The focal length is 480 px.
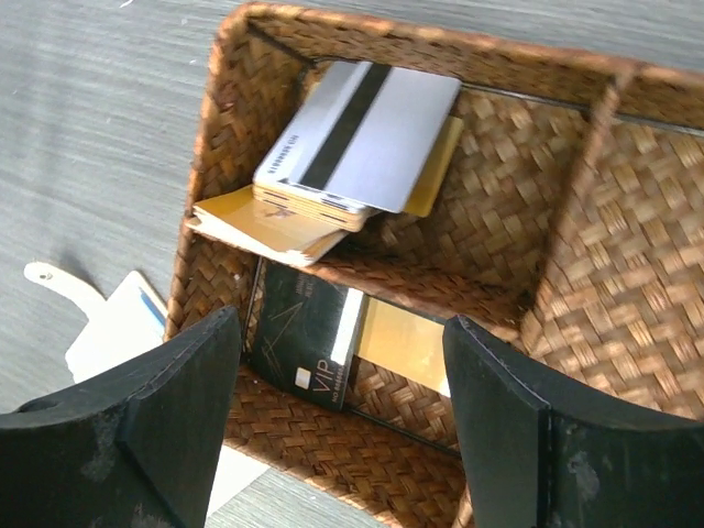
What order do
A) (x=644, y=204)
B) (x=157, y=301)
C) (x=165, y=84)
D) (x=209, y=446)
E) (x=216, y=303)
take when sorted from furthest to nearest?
(x=157, y=301) → (x=165, y=84) → (x=216, y=303) → (x=644, y=204) → (x=209, y=446)

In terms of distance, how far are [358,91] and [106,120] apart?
0.19 m

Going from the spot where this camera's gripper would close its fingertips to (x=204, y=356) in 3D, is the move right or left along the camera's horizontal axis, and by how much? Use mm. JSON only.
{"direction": "left", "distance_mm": 31}

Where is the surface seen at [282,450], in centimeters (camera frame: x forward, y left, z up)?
(22.2, 3.3, -8.7)

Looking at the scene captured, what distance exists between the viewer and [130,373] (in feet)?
0.30

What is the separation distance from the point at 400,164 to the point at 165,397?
0.15m

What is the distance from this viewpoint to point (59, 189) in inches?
13.49

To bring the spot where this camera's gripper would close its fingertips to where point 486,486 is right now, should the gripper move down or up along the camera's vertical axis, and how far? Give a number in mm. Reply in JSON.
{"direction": "down", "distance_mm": 31}

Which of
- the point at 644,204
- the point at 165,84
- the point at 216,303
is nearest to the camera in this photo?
the point at 644,204

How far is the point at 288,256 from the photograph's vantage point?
0.19 m

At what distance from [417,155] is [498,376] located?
0.14 meters

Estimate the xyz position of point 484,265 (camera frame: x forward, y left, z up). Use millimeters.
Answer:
(245, -68, -1)

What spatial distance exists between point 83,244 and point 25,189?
0.221 feet

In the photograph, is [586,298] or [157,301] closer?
[586,298]

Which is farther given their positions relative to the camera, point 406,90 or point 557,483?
point 406,90

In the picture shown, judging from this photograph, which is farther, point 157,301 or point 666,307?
point 157,301

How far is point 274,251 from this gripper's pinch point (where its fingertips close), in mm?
50

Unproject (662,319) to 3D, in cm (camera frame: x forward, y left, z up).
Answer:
(22.0, -14.5, -2.6)

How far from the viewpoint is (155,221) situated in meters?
0.32

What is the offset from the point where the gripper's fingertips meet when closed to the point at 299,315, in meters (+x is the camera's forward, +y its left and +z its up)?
(0.120, 0.026, -0.012)

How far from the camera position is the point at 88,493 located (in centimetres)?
6.4

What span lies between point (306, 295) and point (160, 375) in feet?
0.58

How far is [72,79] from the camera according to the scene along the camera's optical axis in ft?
1.07

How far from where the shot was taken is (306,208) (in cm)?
21.3

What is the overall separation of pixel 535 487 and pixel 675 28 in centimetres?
22.0

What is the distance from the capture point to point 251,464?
31.3cm

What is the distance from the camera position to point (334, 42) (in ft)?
0.70
